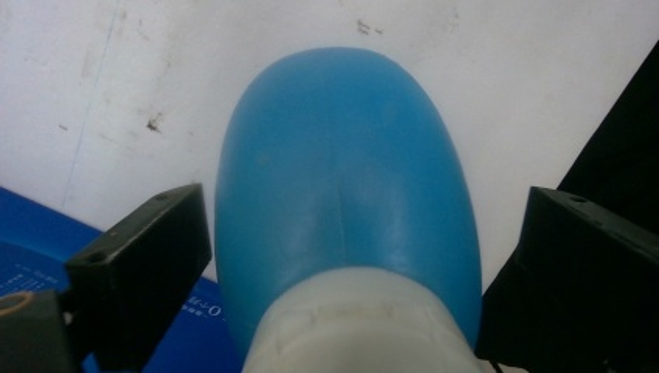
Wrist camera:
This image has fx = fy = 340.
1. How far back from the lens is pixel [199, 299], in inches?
Roughly 8.7 inches from the viewpoint.
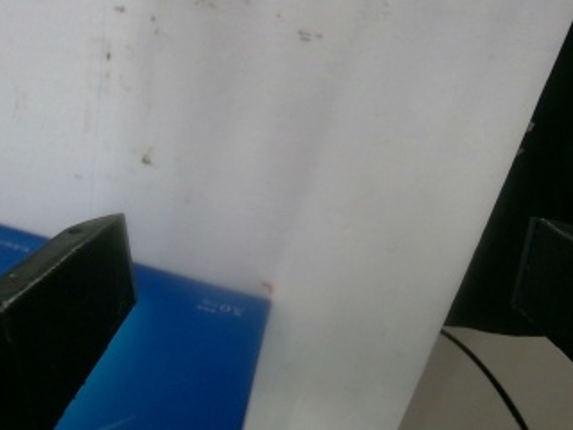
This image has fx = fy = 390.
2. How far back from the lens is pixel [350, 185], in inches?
Roughly 11.3 inches from the viewpoint.
